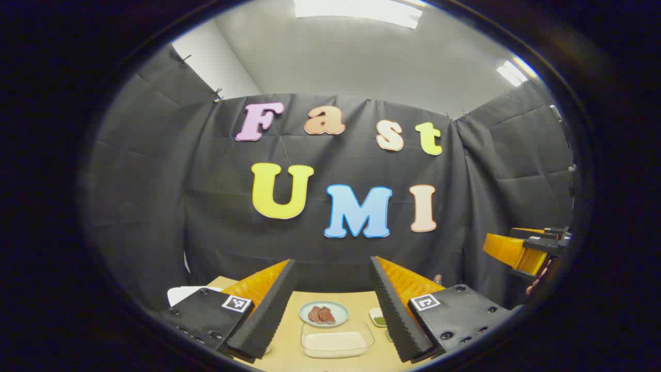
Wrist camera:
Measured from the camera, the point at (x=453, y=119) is 29.6 in away.
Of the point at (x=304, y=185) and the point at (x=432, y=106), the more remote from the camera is the point at (x=432, y=106).
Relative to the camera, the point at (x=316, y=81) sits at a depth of 80.6 in.
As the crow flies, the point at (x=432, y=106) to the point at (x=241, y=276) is 131.2 in.
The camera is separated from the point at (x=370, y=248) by 31.8 in.
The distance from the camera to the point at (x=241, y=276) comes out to 30.1 in.
